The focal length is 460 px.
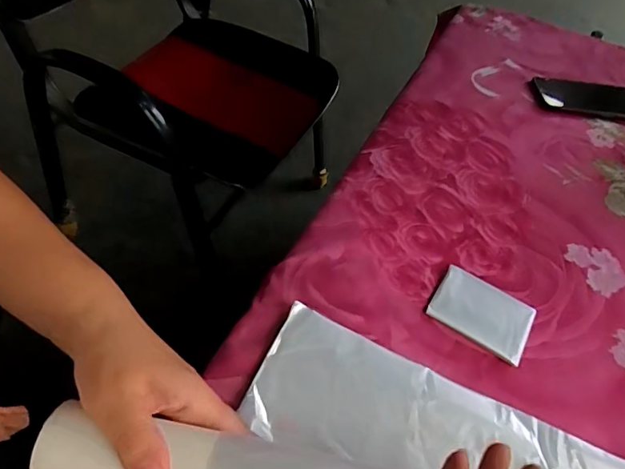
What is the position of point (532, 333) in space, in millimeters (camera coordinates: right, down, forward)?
(197, 87, 417)

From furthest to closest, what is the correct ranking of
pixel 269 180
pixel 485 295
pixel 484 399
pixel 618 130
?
pixel 269 180 → pixel 618 130 → pixel 485 295 → pixel 484 399

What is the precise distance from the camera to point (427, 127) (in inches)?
22.70

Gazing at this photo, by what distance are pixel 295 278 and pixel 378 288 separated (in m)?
0.078

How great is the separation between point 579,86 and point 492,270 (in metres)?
0.364

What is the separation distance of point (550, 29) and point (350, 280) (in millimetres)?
621

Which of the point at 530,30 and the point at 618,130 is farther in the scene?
the point at 530,30

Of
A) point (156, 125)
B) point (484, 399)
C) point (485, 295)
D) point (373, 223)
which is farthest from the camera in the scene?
point (156, 125)

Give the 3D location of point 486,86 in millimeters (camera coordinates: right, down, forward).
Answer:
(245, -209, 633)

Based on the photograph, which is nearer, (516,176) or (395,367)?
(395,367)

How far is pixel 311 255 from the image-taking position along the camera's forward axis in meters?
0.445

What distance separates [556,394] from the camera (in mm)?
383

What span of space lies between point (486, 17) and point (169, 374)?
0.773 meters

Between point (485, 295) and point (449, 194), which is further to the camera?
point (449, 194)

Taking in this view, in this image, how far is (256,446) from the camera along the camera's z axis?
0.237 metres

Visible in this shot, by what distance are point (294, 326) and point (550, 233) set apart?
0.294m

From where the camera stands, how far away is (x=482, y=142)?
22.39 inches

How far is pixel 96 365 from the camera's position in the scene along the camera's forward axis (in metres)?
0.239

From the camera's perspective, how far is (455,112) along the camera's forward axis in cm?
59.5

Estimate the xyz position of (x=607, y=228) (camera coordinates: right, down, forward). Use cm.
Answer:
(32.1, -0.7, 50.0)

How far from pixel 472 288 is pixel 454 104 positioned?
11.37 inches

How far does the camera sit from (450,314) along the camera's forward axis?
41.7 cm

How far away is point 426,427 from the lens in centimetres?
35.0
